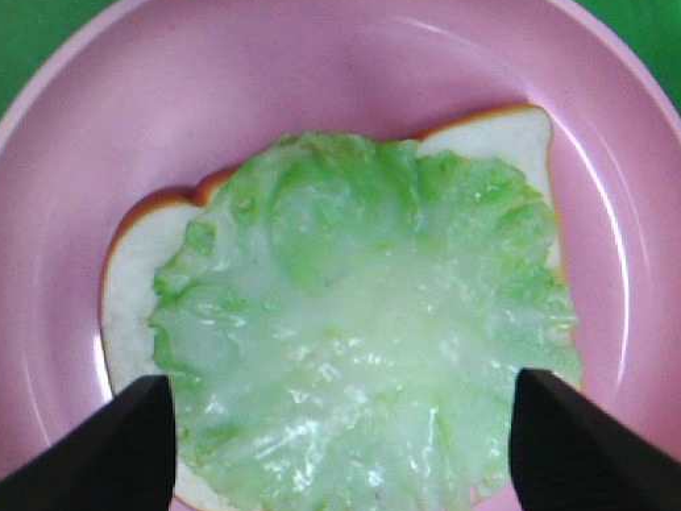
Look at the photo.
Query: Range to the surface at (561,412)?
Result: 99 mm
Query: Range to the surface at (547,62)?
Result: 181 mm
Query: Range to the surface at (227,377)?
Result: 175 mm
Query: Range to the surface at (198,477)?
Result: 179 mm
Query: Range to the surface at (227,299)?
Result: 171 mm
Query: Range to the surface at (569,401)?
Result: 103 mm
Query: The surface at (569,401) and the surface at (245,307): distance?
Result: 93 mm
